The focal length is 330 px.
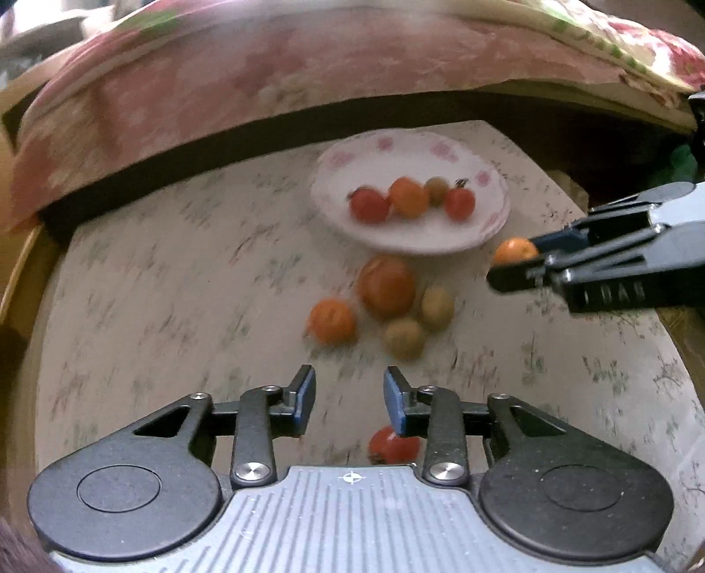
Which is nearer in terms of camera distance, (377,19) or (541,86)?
(377,19)

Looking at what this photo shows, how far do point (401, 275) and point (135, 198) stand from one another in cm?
32.7

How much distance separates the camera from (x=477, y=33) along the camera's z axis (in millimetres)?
306

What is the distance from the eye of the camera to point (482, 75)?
1.120 feet

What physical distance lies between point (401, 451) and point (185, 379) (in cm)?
15.5

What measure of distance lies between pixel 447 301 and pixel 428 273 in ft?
0.15

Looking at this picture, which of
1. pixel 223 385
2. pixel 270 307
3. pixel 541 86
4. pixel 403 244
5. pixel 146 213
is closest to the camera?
pixel 223 385

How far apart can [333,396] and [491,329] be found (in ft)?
0.42

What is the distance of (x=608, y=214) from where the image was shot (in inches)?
6.05

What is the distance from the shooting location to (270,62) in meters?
0.28

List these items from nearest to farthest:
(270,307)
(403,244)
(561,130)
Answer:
(270,307) → (403,244) → (561,130)

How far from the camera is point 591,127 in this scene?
1.551 feet

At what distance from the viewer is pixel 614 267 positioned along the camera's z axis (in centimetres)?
10.7

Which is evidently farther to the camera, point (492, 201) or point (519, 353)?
point (492, 201)

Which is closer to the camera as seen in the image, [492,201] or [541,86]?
[492,201]

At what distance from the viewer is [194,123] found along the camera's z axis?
0.957 feet

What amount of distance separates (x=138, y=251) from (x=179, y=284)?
77mm

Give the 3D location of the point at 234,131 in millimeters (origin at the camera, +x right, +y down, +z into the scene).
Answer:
(-130, -184, 317)

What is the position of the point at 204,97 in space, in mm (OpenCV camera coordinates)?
(-157, -213, 278)

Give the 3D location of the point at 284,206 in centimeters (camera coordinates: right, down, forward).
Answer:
(-6.5, -8.9, 30.9)

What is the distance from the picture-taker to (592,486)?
0.04 metres

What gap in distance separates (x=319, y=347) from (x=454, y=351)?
96mm

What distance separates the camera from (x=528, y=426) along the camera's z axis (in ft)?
0.25
